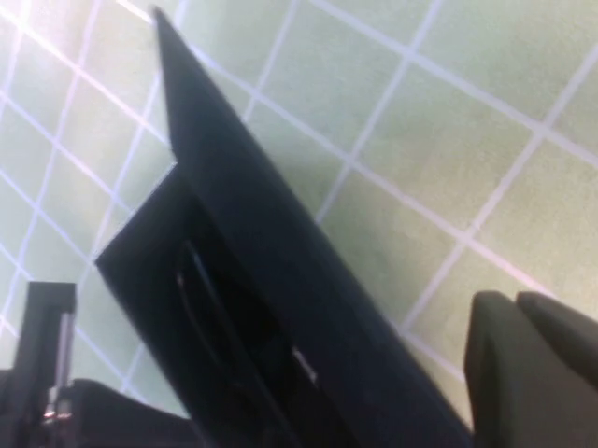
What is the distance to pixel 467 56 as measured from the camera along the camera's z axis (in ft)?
0.59

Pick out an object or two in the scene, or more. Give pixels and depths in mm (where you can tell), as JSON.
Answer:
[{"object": "table", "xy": [448, 112], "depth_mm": 185}, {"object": "lid", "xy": [281, 281]}]

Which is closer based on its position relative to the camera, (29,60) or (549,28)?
(549,28)

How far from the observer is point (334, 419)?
0.655ft

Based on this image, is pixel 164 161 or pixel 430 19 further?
pixel 164 161

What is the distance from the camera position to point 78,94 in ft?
0.90

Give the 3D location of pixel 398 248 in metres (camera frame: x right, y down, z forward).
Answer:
(0.035, 0.004, 0.199)

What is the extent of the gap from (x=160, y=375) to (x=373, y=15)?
18.2 centimetres

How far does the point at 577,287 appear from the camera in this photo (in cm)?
17.0

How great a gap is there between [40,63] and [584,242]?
258 mm

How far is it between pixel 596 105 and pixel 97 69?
0.21 metres

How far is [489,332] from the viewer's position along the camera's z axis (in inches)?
3.86

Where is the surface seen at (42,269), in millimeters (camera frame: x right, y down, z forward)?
(-135, 18, 304)

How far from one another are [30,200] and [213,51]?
0.457 ft

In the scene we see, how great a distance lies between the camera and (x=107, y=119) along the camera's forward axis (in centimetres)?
26.4

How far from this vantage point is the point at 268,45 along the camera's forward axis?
21.8 cm

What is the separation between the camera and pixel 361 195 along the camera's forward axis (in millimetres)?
203
